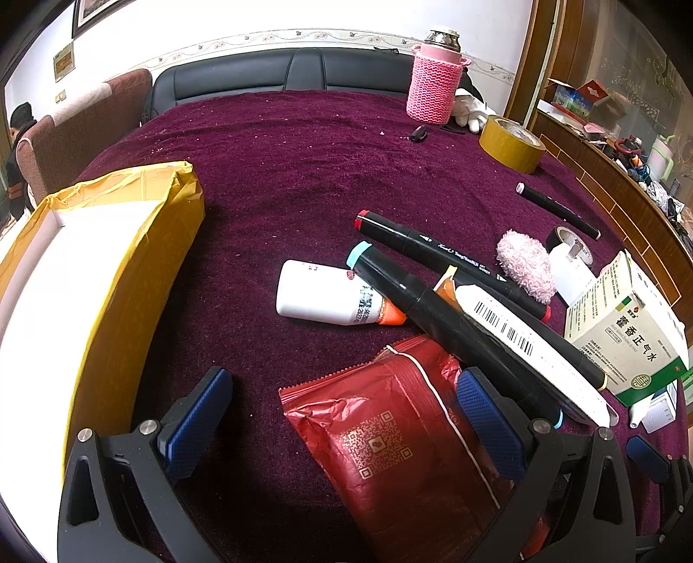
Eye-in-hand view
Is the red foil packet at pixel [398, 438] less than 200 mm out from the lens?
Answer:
Yes.
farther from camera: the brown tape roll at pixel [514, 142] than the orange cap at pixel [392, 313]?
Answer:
Yes.
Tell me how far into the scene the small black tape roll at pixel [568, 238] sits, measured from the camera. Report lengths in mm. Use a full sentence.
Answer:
The range from the camera to the small black tape roll at pixel [568, 238] is 202 mm.
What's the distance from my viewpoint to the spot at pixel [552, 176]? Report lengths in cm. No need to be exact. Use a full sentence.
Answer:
The spot at pixel [552, 176] appears at a camera distance of 32 cm.
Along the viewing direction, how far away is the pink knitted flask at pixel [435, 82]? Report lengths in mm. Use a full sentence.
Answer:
Measured from the camera, the pink knitted flask at pixel [435, 82] is 304 mm away.
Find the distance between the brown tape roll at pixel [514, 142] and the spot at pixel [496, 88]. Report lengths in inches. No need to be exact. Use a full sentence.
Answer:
From the brown tape roll at pixel [514, 142] to the spot at pixel [496, 88] it is 61 in.
